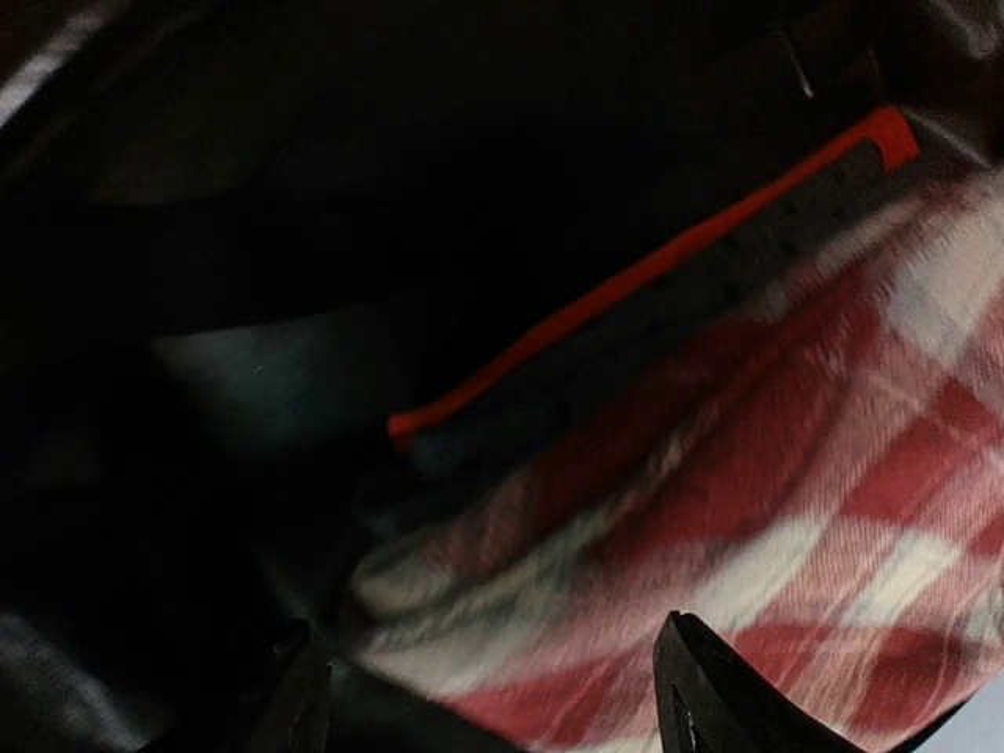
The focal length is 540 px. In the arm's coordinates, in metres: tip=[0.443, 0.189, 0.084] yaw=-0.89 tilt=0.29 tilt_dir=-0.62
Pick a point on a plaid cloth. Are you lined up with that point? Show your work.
Plaid cloth: at (793, 487)
Spot straight below the gripper: (494, 647)
Offset right in the picture ≈ 0.064 m
Offset up in the picture ≈ 0.024 m
Picture right, in the arm's axes = (cos(yaw), sin(yaw)) = (cos(-0.89), sin(-0.89)) = (0.629, -0.777)
Picture up, in the arm's axes = (-sin(yaw), cos(yaw)) = (0.777, 0.629)
Move = offset right × picture right + offset up × picture up = 0.064 × (0.629, -0.777) + 0.024 × (0.777, 0.629) = (0.059, -0.035) m
Goal = tip + move = (0.443, 0.189) + (0.059, -0.035) = (0.502, 0.154) m
Distance to move = √(0.059² + (-0.035)²) = 0.069 m
Lined up (within 0.02 m)? 0.069 ≥ 0.02, so no
